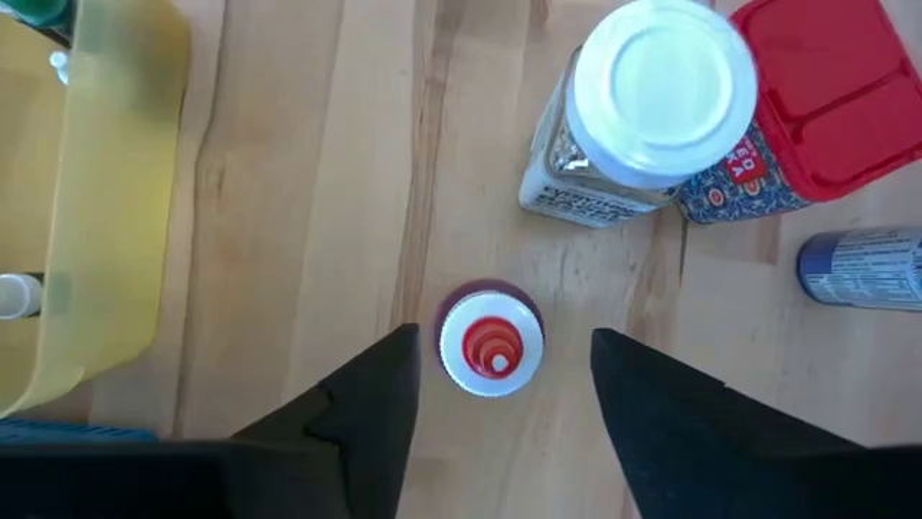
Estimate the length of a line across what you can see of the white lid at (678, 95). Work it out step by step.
Actual size ≈ 4.6 cm
Opposite edges: (566, 95), (755, 95)
Size in the image = 755 - 566 = 189 px
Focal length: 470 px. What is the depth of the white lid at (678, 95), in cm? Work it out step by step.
Depth = focal length · actual size / size in the image = 470 · 4.6 / 189 = 11.4 cm
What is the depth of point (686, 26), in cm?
11.2
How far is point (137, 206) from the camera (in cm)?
19.3
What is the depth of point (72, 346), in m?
0.16
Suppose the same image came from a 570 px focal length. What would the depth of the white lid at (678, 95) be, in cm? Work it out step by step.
Depth = focal length · actual size / size in the image = 570 · 4.6 / 189 = 13.9 cm
